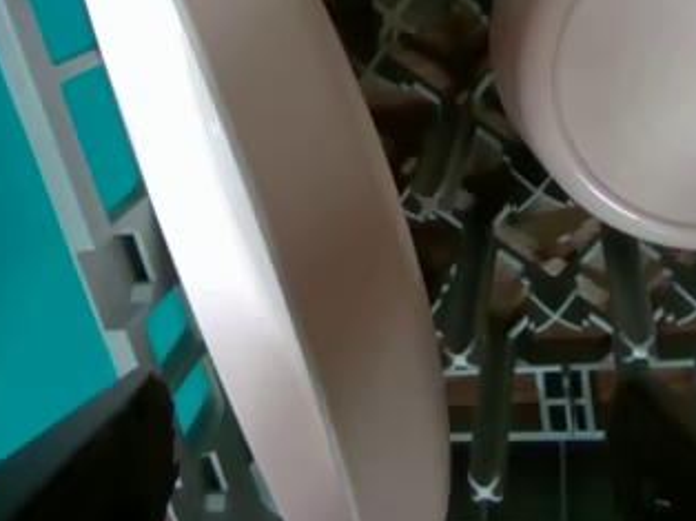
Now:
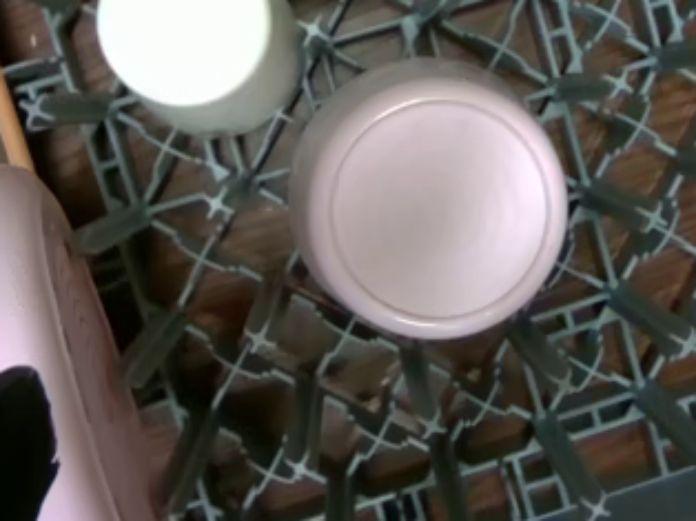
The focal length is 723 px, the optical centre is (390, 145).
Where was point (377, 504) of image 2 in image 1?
[539, 373]
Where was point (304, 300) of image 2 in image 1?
[490, 137]
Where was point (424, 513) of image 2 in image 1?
[591, 394]
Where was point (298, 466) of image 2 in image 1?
[457, 357]
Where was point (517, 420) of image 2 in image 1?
out of view
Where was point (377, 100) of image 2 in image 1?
out of view
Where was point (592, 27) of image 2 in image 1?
out of view
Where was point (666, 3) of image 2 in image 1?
out of view
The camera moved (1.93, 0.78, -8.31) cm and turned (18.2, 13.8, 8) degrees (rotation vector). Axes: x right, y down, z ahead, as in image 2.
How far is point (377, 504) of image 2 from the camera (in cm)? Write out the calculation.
Match in image 1: (539, 373)
Lens distortion: small
Without the rotation = (539, 373) rotated by (-18.2, -13.8, -8) degrees = (424, 638)
Parallax in y = 638 - 504 = 134 px
Pixels from centre = 638 - 145 = 493 px
Depth = (focal length * move down - pixels from centre * move ahead) / parallax = (723 * 0.78 - 493 * (-8.31)) / 134 = (563.94 - (-4096.83)) / 134 = 4660.77 / 134 = 34.8 cm
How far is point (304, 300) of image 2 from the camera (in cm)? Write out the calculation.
Match in image 1: (490, 137)
Lens distortion: small
Without the rotation = (490, 137) rotated by (-18.2, -13.8, -8) degrees = (329, 372)
Parallax in y = 372 - 300 = 72 px
Pixels from centre = 372 - 145 = 227 px
Depth = (focal length * move down - pixels from centre * move ahead) / parallax = (723 * 0.78 - 227 * (-8.31)) / 72 = (563.94 - (-1886.37)) / 72 = 2450.31 / 72 = 34.0 cm
